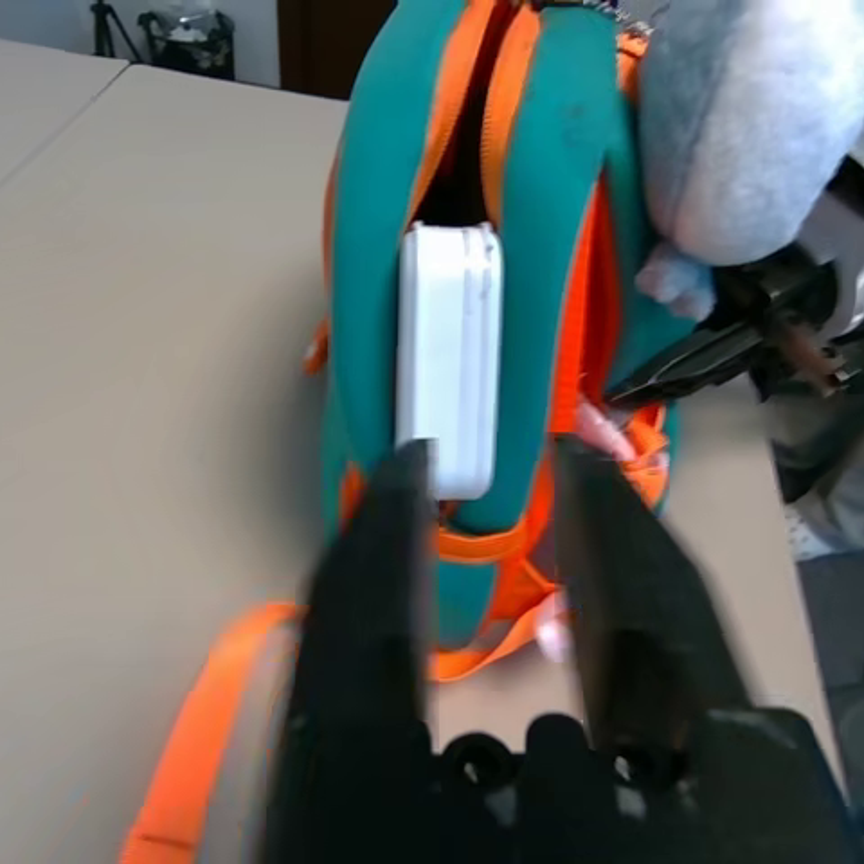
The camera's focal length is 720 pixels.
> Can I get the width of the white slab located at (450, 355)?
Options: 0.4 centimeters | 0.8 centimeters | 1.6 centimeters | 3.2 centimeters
3.2 centimeters
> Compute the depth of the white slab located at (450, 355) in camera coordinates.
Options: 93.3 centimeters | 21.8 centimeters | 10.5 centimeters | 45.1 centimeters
21.8 centimeters
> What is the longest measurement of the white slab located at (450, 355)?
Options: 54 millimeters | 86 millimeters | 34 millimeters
86 millimeters
